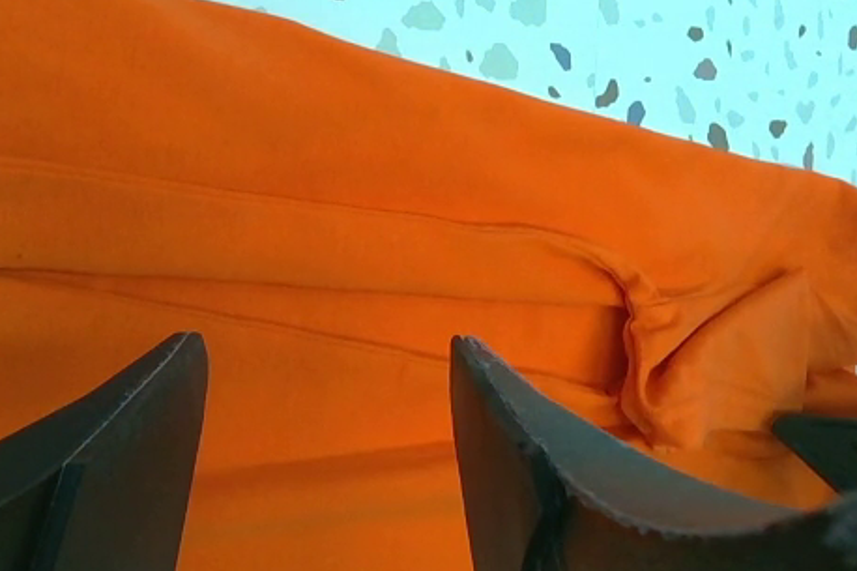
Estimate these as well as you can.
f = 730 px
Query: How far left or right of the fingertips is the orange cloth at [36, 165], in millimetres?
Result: Probably 83 mm to the left.
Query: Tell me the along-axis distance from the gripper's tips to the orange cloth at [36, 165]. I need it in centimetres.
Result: Still 6.8 cm.
